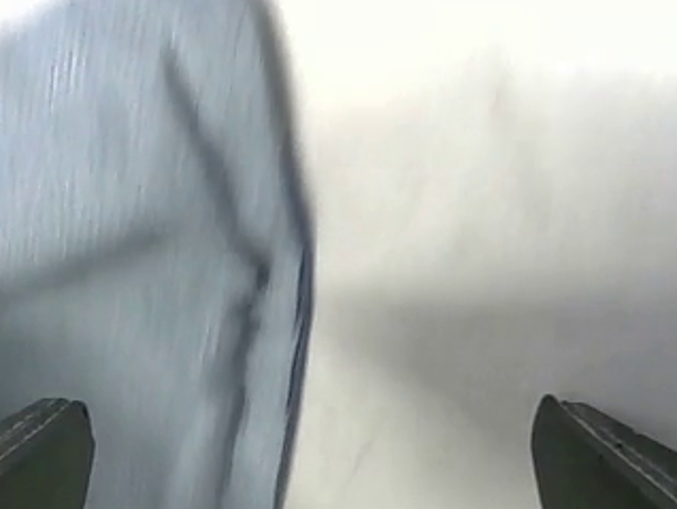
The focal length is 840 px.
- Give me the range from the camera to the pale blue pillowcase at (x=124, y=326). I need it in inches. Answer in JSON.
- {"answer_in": 8.7}
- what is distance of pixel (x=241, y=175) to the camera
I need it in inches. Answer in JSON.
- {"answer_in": 7.2}
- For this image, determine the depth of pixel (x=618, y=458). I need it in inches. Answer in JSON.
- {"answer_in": 4.4}
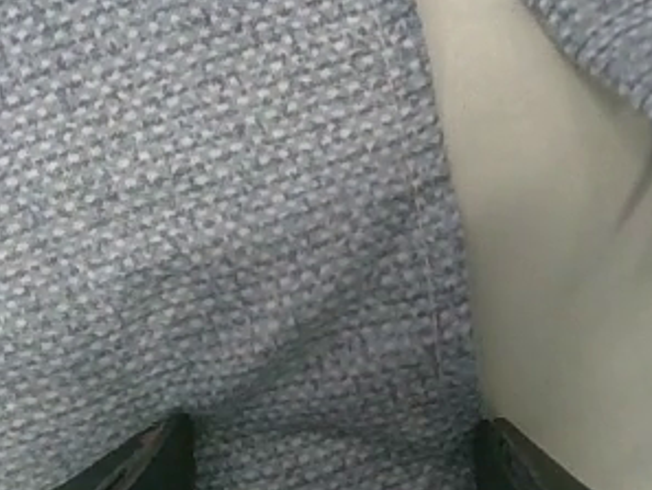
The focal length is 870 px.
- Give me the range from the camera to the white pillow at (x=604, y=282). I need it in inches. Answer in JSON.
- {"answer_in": 5.9}
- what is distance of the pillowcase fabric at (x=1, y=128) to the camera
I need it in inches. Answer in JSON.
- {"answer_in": 5.4}
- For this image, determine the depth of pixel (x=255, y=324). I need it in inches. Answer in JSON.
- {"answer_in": 5.6}
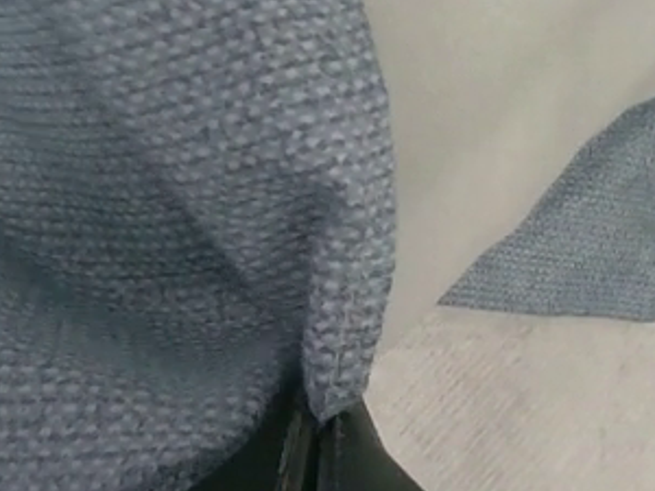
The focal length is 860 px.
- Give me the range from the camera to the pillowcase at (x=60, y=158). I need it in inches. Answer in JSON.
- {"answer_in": 5.8}
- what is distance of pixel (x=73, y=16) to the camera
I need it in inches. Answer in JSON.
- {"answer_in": 5.0}
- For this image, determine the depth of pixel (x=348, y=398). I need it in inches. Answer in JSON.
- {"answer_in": 5.1}
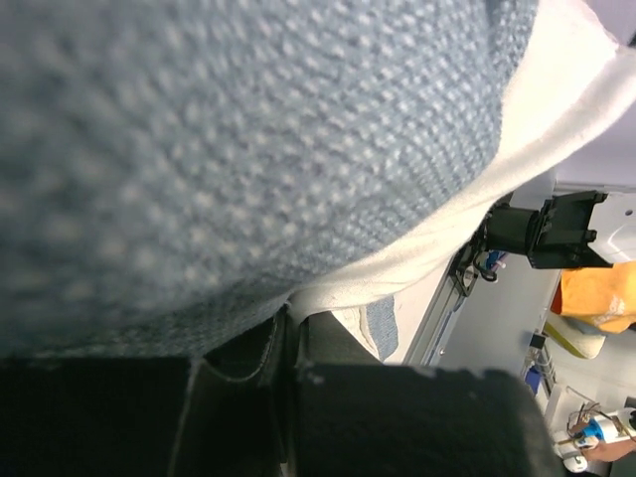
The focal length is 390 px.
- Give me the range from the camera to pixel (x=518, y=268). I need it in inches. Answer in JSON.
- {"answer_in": 27.8}
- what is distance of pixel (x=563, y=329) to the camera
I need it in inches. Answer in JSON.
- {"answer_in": 50.2}
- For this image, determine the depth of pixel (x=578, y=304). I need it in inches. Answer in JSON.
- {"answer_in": 46.1}
